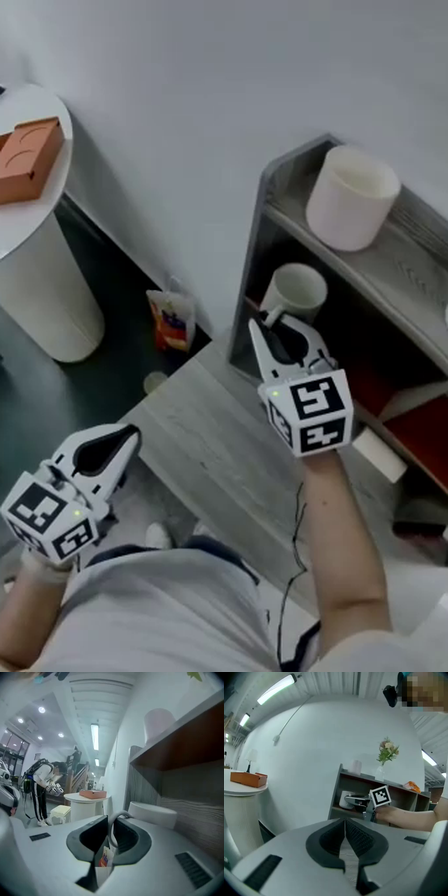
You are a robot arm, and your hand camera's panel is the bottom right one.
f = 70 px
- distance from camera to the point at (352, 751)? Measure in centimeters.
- 53.9 centimeters
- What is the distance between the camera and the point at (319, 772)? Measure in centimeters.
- 57.5 centimeters
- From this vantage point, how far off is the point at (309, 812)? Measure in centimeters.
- 56.2 centimeters
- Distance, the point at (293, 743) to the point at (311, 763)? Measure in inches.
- 16.8 inches
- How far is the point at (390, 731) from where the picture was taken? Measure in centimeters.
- 48.8 centimeters
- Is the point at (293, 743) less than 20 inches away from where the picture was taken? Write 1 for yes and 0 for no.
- 0
